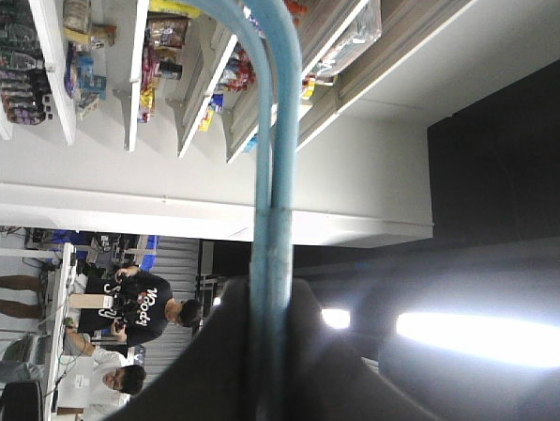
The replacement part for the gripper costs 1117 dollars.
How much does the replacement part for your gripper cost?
1117 dollars
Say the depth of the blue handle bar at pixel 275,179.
10 cm
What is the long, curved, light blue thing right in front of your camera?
A bent bar or tube
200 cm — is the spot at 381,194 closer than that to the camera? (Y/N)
N
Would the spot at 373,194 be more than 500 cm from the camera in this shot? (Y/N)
N
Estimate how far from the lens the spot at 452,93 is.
284 cm
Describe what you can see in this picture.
A sideways indoor view shows a curved bar close to the camera, shelves of packaged goods, people in the background and bright lights on a dark ceiling.
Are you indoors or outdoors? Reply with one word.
Indoors
